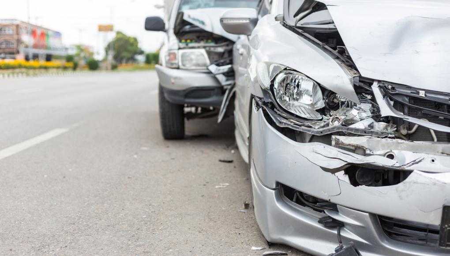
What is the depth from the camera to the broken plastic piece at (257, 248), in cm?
280.7
